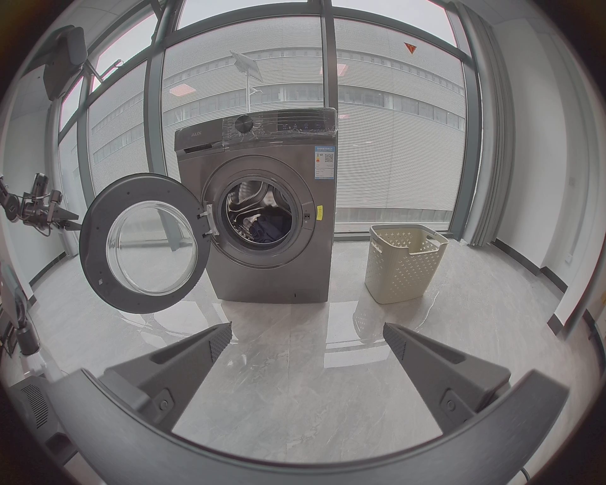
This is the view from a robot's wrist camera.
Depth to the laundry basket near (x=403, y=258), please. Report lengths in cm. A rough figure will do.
63 cm

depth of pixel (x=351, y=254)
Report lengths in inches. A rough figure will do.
49 in

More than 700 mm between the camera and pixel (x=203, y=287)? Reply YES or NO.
YES

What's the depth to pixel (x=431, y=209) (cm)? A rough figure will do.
139 cm

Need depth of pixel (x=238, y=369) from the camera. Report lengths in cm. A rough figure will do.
50 cm

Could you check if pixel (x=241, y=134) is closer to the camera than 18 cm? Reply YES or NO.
NO

